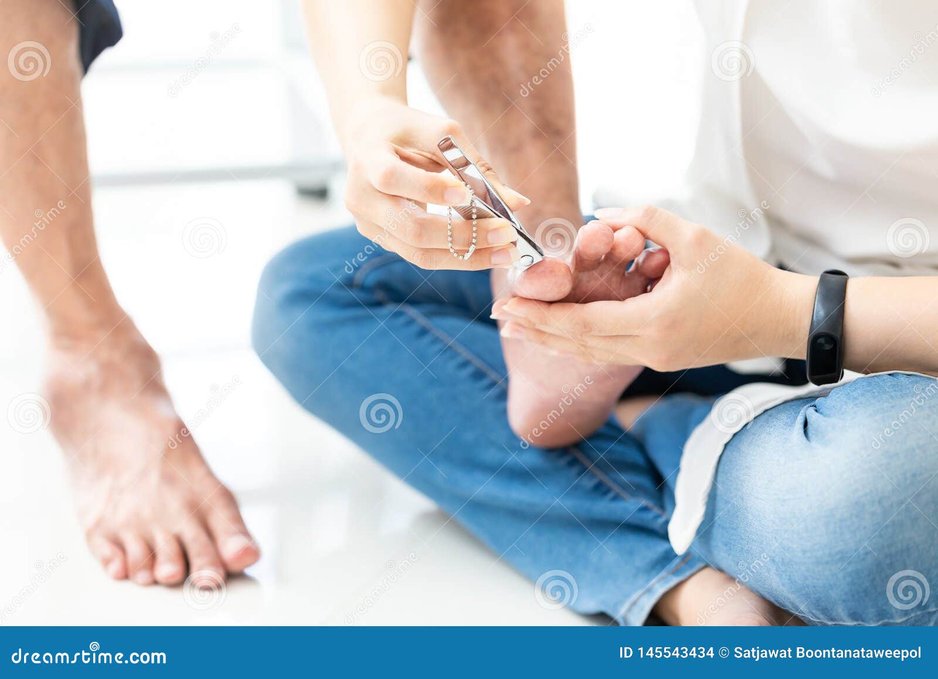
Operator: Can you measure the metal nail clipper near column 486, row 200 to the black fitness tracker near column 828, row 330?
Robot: 0.192 m
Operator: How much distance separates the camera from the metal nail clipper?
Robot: 0.642 m
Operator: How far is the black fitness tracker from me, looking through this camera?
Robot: 0.654 m
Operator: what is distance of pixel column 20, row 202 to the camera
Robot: 0.811 m
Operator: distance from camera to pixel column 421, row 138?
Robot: 0.637 m
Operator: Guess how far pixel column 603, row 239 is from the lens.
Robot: 0.664 m
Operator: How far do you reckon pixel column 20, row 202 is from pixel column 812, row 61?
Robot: 0.504 m
